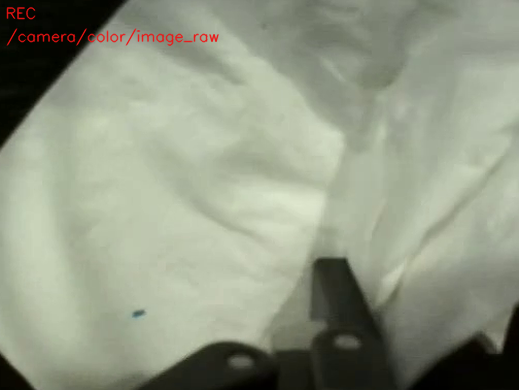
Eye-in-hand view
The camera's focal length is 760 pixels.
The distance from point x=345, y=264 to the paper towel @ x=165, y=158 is 4.5 cm.
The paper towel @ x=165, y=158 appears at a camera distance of 15.7 cm.
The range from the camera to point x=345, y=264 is 16.4 cm.
